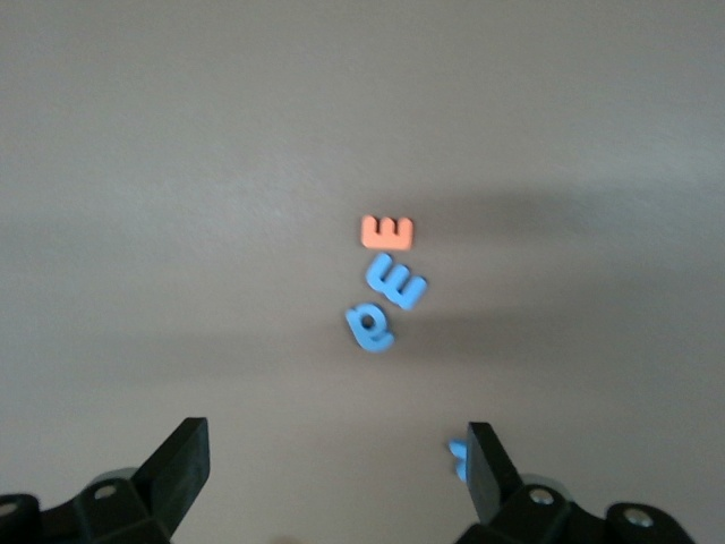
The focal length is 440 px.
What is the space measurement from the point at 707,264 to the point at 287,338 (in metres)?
0.287

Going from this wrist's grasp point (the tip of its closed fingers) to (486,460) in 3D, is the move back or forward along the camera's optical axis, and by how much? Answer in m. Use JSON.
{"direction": "back", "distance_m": 0.040}

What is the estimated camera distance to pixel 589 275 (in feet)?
0.961

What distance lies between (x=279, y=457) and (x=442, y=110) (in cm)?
27.0

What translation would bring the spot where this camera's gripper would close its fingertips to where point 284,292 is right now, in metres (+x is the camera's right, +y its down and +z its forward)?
(-0.046, -0.051, 0.141)

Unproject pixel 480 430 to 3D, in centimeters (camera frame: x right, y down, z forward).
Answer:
(3.7, 4.9, 14.0)

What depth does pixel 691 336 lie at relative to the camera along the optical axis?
29.6 centimetres

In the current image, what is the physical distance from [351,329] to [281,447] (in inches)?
4.20

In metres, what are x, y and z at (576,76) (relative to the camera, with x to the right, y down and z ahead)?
(0.132, -0.126, 0.274)

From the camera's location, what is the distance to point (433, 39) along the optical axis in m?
0.274

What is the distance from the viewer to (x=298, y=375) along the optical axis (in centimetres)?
31.4

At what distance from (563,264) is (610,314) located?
0.157ft

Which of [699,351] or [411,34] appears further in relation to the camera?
[699,351]

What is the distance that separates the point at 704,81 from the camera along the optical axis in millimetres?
271

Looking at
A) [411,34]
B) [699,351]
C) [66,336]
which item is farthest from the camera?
[66,336]

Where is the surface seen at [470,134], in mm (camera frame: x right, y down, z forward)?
(67, -92, 282)

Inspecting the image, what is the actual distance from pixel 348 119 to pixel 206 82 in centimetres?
9.6

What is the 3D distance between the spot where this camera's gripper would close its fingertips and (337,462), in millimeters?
177

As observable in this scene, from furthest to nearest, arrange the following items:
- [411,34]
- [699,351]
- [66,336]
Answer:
[66,336] → [699,351] → [411,34]

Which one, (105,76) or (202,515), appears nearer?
(105,76)

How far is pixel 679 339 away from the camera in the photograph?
297 mm

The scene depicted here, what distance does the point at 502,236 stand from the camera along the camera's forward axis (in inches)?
11.48

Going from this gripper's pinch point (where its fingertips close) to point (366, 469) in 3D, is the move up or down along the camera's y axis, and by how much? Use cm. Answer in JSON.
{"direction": "down", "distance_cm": 8.0}

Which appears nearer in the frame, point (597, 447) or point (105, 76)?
point (105, 76)

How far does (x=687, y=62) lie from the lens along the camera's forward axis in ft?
0.884

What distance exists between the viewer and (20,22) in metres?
0.285

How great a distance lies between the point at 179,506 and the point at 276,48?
0.262 meters
